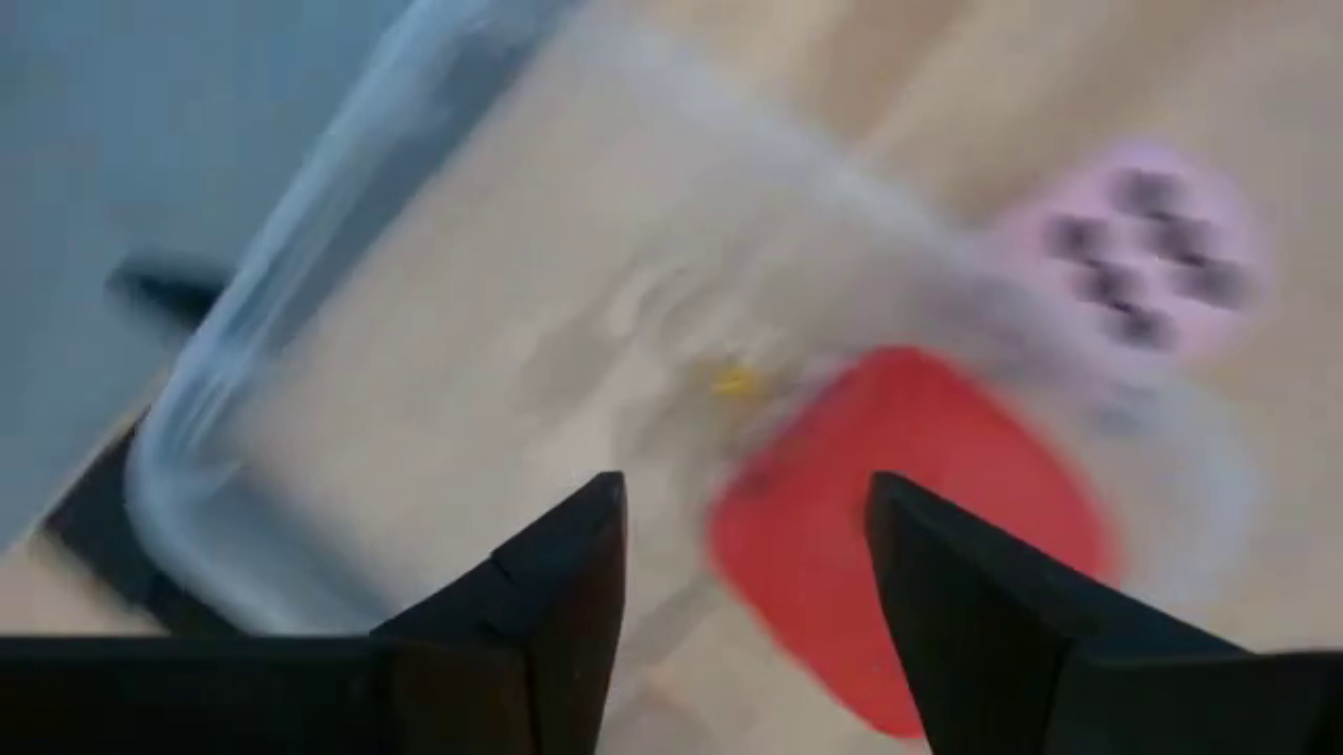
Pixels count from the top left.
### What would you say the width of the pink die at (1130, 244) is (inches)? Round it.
about 4 inches

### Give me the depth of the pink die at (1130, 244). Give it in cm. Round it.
about 32 centimetres

